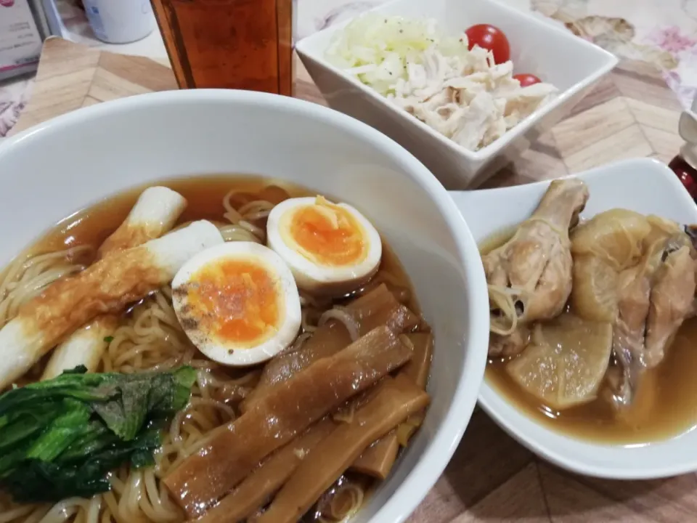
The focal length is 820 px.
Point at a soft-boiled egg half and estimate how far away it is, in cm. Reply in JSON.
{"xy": [237, 303], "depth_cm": 29.6}
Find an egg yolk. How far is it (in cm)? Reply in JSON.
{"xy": [235, 301], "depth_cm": 29.6}
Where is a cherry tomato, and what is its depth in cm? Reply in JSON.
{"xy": [489, 41], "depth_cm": 41.8}
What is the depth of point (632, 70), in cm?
45.9
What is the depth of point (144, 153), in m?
0.318
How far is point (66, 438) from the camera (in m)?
0.250
